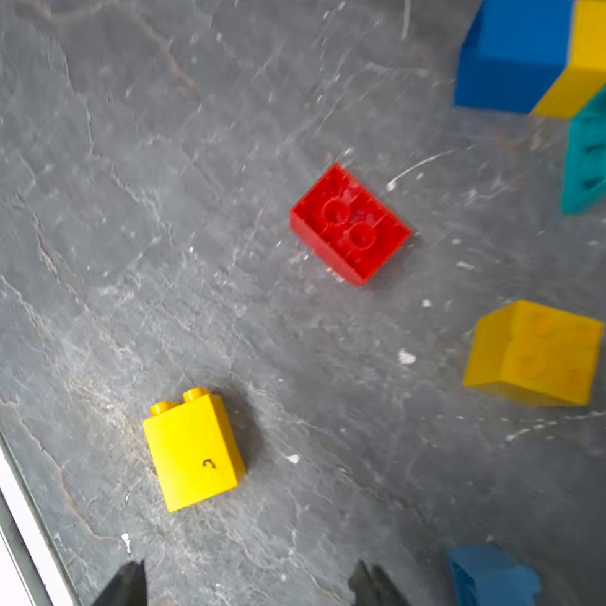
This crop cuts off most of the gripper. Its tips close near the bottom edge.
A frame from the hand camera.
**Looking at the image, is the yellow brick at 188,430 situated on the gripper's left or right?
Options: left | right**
left

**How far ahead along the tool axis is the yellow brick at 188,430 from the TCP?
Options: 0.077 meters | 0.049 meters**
0.077 meters

